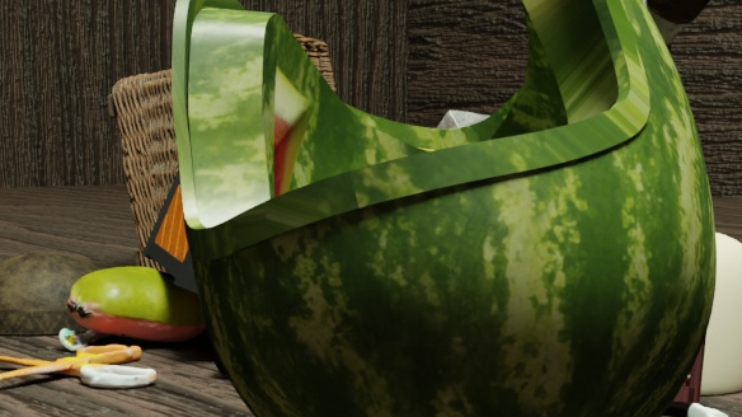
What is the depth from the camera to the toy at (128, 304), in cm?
86.1
